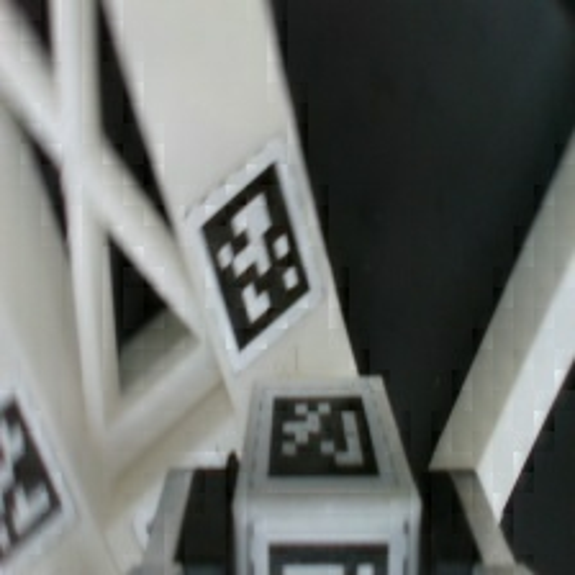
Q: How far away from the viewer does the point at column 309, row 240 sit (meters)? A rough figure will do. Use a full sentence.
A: Along the camera's viewing axis, the point at column 309, row 240 is 0.10 m out.
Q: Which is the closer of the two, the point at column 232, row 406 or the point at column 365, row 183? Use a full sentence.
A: Of the point at column 232, row 406 and the point at column 365, row 183, the shallower in depth is the point at column 232, row 406.
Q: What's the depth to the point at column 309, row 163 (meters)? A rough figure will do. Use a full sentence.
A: From where the picture was taken, the point at column 309, row 163 is about 0.19 m away.
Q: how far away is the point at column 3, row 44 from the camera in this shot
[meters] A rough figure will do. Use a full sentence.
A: The depth of the point at column 3, row 44 is 0.10 m.
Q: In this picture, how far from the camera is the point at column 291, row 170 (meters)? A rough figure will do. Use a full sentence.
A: Seen from the camera, the point at column 291, row 170 lies at a depth of 0.09 m.
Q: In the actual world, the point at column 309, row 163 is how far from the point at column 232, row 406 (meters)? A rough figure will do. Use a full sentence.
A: The distance of the point at column 309, row 163 from the point at column 232, row 406 is about 0.10 m.
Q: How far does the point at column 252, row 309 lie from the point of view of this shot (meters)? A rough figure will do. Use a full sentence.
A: The range from the camera to the point at column 252, row 309 is 0.10 m.
